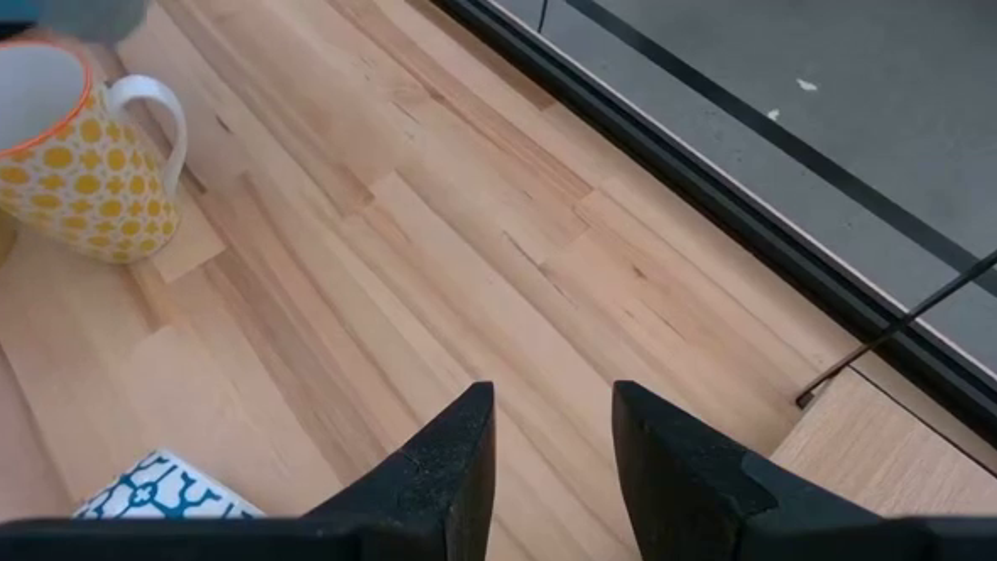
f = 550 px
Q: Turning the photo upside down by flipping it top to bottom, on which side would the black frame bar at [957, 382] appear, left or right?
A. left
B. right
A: B
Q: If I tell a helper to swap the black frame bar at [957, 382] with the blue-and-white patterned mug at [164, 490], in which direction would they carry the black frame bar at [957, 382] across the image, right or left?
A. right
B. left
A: B
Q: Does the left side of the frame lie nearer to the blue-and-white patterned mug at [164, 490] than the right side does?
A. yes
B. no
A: A
